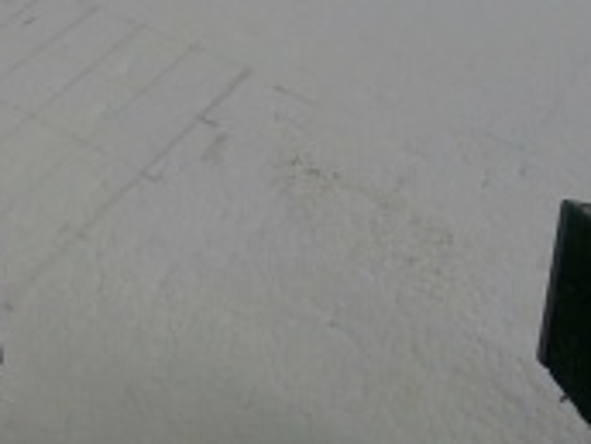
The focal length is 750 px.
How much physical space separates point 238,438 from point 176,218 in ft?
0.19

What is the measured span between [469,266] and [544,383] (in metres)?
0.03

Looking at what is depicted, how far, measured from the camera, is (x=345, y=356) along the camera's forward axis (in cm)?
15.3

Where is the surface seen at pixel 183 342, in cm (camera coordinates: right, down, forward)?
(-2.3, 2.5, 15.3)

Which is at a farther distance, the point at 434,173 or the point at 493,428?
the point at 434,173

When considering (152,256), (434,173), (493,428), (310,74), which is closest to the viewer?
(493,428)

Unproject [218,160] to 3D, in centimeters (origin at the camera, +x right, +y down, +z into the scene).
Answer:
(-2.0, -1.6, 18.7)

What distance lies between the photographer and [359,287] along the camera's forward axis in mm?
164

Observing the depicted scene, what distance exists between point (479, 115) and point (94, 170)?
0.10 meters

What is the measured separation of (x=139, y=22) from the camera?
0.23 metres

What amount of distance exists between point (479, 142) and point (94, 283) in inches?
3.98

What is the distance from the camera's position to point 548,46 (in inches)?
8.70

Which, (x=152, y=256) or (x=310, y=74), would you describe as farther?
(x=310, y=74)

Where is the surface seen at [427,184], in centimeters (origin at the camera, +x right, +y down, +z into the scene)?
(3.1, -0.9, 18.4)

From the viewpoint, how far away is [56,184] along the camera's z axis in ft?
0.59

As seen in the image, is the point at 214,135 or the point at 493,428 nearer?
the point at 493,428

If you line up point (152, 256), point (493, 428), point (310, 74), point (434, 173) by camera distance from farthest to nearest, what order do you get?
point (310, 74) > point (434, 173) > point (152, 256) > point (493, 428)

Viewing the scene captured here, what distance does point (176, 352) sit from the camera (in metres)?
0.15

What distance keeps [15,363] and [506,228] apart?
11.2 centimetres

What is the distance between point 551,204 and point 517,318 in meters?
0.03

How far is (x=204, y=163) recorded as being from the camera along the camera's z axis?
18.7 centimetres

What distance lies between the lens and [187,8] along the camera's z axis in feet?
0.75

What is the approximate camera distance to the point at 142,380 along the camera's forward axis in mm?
147
